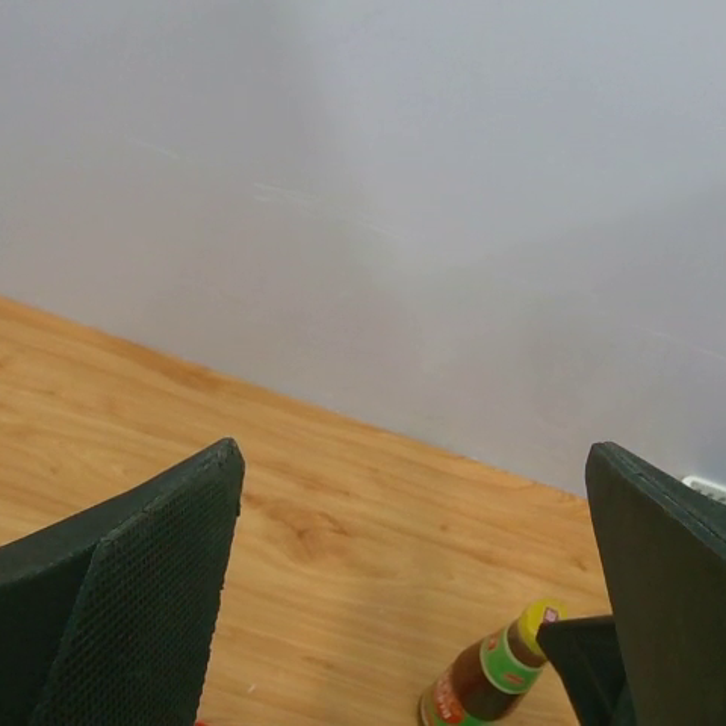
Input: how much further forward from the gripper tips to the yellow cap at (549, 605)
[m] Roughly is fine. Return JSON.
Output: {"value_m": 0.07}
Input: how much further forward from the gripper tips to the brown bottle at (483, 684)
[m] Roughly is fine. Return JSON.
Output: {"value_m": 0.04}
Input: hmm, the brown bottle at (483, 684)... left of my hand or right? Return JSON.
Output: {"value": "right"}
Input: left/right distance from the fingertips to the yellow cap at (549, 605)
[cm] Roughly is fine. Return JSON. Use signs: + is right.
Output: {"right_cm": 8}
